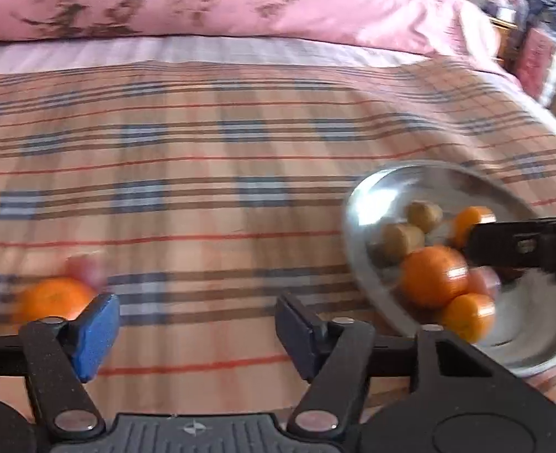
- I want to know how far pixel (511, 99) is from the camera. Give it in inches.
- 20.5 inches
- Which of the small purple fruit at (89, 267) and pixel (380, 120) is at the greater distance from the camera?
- Pixel (380, 120)
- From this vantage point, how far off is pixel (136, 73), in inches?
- 19.1 inches
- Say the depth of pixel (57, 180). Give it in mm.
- 315 millimeters
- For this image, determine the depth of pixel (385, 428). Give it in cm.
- 6.1 centimeters
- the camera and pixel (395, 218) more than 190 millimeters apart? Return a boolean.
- True
